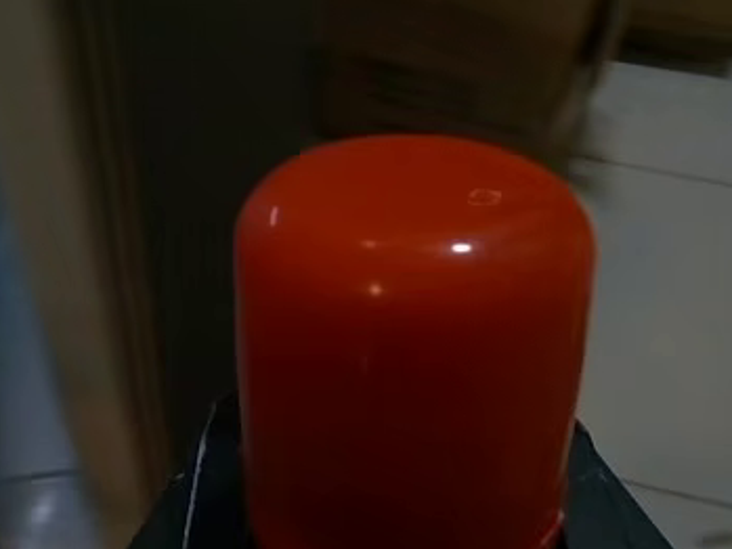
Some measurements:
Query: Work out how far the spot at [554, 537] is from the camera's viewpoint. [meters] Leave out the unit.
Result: 0.070
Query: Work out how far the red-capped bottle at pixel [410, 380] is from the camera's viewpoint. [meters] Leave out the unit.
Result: 0.058
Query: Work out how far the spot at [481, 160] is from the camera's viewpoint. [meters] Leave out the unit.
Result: 0.069
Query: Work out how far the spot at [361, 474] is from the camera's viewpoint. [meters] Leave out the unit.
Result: 0.061
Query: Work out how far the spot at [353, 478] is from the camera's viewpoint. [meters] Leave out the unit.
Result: 0.061
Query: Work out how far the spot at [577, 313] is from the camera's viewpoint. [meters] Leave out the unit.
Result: 0.062
